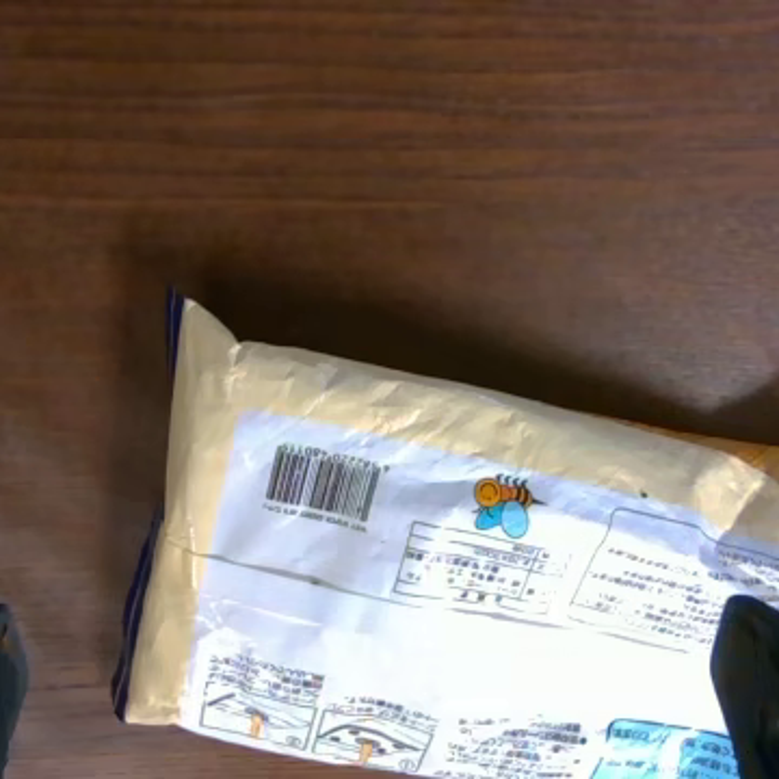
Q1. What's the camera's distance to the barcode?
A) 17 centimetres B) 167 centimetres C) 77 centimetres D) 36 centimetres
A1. A

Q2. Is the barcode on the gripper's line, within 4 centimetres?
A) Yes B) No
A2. A

